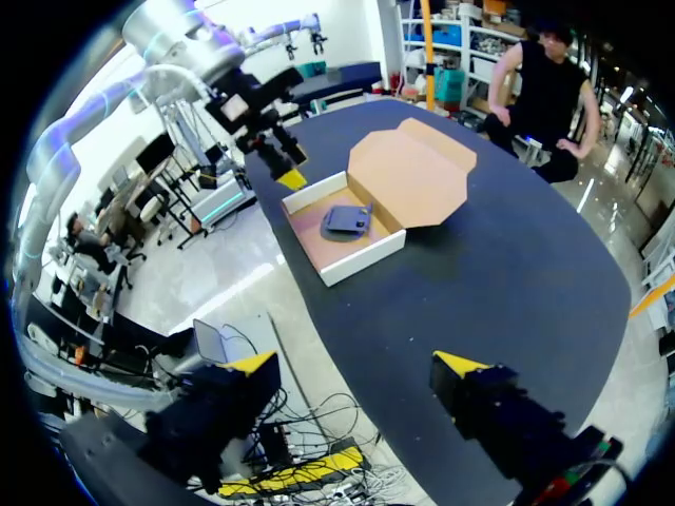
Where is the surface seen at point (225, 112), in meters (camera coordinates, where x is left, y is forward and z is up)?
(0.148, 0.176, 0.184)

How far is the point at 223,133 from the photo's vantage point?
234.3 cm

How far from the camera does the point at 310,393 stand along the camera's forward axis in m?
0.91

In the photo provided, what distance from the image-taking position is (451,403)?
7.6 centimetres

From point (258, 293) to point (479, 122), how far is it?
2.88 meters

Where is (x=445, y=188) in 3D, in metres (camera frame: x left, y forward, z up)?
(-0.147, 0.309, 0.129)

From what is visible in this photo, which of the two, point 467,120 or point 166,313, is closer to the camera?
point 166,313

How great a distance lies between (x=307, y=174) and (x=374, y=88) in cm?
363.0

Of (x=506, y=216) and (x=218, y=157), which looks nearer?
(x=506, y=216)

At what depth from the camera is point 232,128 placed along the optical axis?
19.6 centimetres

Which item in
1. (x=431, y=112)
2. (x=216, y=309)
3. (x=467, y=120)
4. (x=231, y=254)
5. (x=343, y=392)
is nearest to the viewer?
(x=431, y=112)

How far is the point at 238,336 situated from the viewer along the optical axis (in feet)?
3.32

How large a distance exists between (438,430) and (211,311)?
1449mm

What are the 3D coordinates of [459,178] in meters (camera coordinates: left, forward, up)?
(-0.171, 0.302, 0.146)

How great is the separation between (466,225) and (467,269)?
0.318 ft

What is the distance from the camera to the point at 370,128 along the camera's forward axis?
60.9 cm

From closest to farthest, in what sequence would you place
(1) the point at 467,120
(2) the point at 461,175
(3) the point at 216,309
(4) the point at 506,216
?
(2) the point at 461,175, (4) the point at 506,216, (3) the point at 216,309, (1) the point at 467,120

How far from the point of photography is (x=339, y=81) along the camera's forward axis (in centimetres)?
108.1

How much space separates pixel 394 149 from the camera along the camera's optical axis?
37.2 cm

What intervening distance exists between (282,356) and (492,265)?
940 millimetres

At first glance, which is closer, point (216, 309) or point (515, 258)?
point (515, 258)

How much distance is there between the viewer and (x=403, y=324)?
0.29 metres

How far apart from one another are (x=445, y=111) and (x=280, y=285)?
105.87 inches
